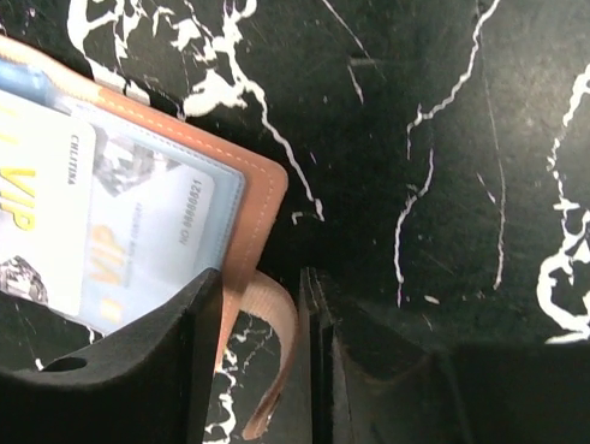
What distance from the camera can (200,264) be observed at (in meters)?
0.153

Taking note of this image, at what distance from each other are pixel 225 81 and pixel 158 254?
6.2cm

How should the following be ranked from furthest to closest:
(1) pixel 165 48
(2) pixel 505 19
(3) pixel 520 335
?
(3) pixel 520 335
(1) pixel 165 48
(2) pixel 505 19

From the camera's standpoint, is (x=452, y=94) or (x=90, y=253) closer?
(x=452, y=94)

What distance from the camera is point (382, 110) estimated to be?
0.120 meters

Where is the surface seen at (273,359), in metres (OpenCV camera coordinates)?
(-0.008, 0.053, 0.182)

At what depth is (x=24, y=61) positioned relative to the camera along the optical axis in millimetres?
133

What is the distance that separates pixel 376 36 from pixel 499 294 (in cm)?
8.3

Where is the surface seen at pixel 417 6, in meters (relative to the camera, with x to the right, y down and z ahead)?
(0.027, -0.048, 0.106)

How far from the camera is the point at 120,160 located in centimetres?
13.8

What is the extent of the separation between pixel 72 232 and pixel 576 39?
5.98 inches

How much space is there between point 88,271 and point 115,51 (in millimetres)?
78

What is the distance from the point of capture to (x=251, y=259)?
0.149 meters

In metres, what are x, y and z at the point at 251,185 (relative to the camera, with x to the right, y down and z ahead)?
(-0.012, -0.010, 0.135)

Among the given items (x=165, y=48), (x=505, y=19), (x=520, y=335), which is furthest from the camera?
(x=520, y=335)

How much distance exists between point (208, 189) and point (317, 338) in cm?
5.8

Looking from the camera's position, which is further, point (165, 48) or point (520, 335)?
point (520, 335)

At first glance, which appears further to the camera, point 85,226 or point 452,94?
point 85,226

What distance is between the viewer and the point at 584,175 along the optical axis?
4.59 inches

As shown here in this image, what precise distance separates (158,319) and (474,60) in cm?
9.1

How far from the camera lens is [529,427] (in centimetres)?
3.1

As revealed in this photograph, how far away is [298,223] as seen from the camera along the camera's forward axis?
0.145m

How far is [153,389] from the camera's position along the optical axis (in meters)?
0.067
